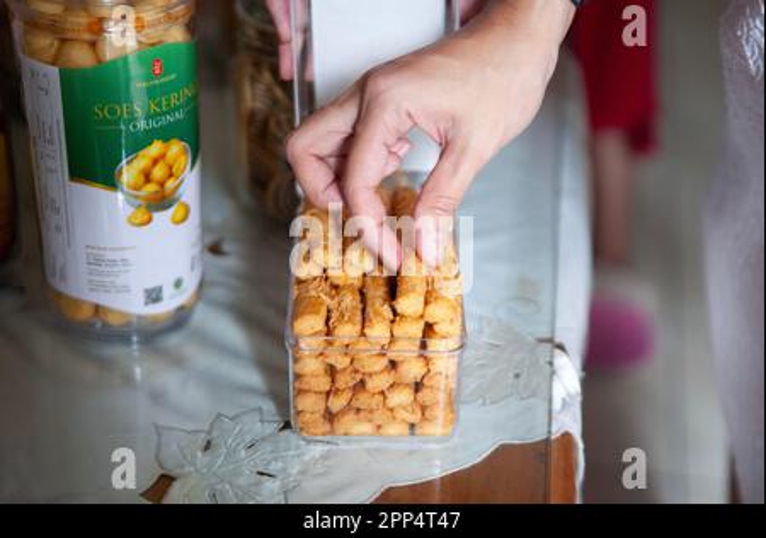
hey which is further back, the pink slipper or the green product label pink slipper
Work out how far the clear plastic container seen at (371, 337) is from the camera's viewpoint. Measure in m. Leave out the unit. 0.760
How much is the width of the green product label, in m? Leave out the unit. 0.079
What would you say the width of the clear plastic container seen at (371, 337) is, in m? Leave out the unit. 0.088
